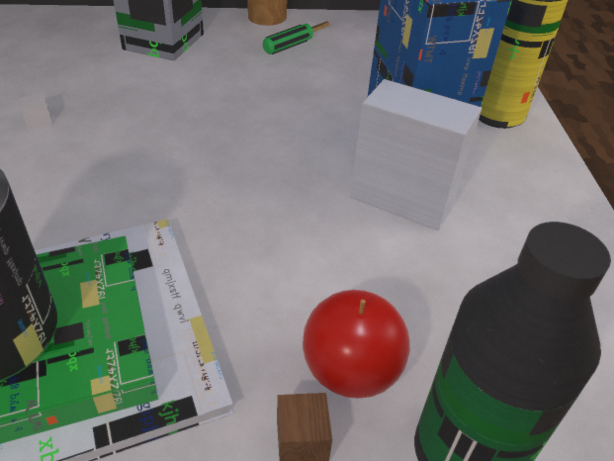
In terms of distance to the camera, between the box at [412, 151] and the block at [304, 428] the larger belongs to the box.
From where the picture was taken, the screwdriver at [291, 38] is about 67.3 centimetres away.
From the lens, pixel [61, 242] is about 44.4 centimetres away.
From where the picture was taken, pixel [138, 379] is about 32.8 centimetres away.
